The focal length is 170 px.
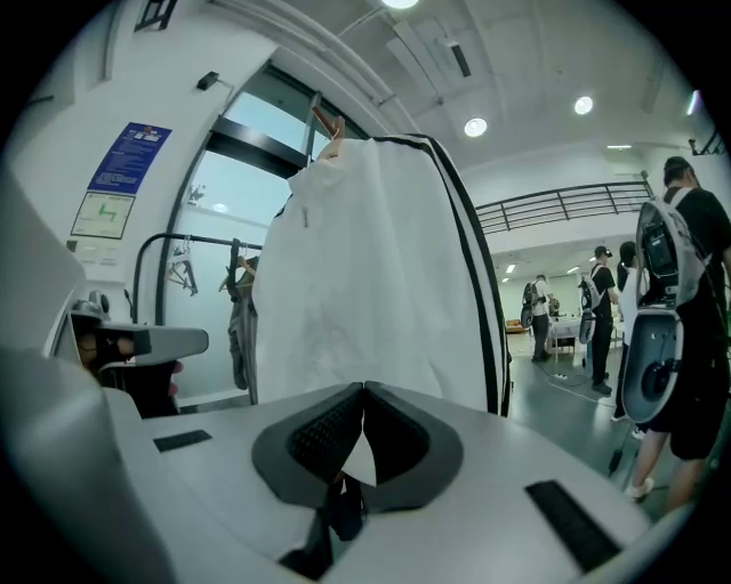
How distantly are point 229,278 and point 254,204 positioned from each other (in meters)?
0.833

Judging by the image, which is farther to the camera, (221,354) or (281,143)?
(281,143)

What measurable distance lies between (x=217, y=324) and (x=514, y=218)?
5.205 meters

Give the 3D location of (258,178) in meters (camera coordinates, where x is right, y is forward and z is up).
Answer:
(-0.922, 1.185, 0.989)

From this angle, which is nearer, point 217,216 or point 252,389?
point 252,389

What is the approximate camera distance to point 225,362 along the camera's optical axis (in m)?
0.866

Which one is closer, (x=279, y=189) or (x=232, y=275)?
(x=232, y=275)

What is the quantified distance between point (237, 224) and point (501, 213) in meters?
4.900

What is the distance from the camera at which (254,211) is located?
3.747ft

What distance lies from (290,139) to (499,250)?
170.42 inches

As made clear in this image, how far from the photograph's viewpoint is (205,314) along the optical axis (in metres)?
0.800

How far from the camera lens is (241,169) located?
105.7 cm

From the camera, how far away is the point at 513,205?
3.081m

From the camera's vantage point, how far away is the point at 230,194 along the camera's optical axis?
39.09 inches

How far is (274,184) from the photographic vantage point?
1.307 m

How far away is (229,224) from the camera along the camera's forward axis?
978 mm

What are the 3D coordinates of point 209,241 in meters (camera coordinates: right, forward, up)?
(-0.720, 0.617, 0.240)
